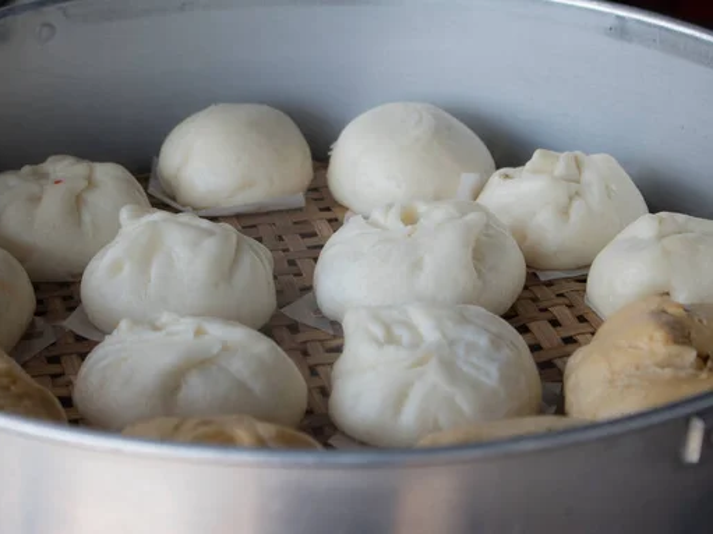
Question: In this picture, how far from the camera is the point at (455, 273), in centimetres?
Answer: Around 72.3 centimetres

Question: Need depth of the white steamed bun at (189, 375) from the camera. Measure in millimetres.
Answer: Around 657 millimetres

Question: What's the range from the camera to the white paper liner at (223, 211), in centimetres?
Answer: Around 82.6 centimetres

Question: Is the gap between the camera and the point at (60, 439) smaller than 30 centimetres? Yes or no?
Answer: No

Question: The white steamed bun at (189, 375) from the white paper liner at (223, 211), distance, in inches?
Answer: Around 7.3 inches

